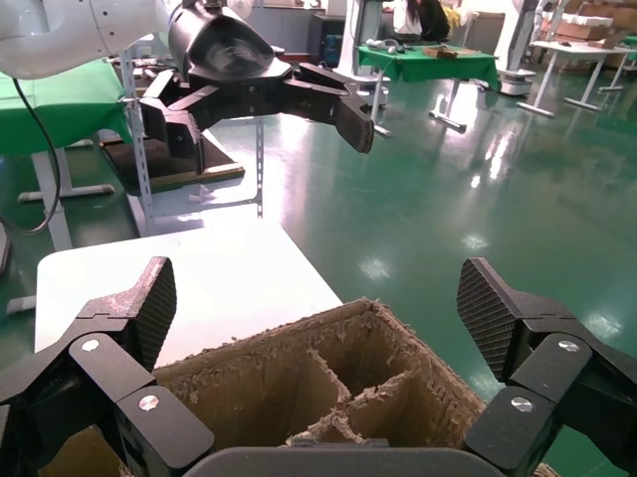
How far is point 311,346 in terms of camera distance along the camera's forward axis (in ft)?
1.578

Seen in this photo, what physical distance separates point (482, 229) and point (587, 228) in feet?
2.542

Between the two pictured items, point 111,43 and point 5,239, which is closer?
point 111,43

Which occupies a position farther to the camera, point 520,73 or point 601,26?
point 601,26

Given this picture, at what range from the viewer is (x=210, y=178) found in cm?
193.4

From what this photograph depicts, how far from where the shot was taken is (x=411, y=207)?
9.711 feet

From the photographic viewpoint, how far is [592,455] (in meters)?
1.474

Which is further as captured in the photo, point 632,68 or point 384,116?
point 632,68

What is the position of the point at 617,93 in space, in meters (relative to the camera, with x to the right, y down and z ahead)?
(4.436, -2.156, 6.755)

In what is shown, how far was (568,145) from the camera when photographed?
4.441 metres

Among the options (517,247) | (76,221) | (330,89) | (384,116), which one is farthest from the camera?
(384,116)

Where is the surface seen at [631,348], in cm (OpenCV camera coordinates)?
(142.5, 50.3, 206.4)

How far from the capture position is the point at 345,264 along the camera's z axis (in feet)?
7.560

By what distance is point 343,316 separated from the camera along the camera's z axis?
1.636 feet

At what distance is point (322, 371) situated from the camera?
452mm

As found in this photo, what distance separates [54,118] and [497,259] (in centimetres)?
228.0

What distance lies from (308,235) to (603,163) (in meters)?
3.153

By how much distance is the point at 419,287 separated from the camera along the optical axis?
2204mm

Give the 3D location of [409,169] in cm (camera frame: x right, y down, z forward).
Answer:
(72.0, -55.2, 353.4)

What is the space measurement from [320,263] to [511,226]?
4.607 feet

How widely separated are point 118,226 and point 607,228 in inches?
122.43

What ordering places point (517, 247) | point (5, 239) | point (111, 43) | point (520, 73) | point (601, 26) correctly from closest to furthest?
point (111, 43), point (5, 239), point (517, 247), point (520, 73), point (601, 26)

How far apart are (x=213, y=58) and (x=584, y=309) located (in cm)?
246.1
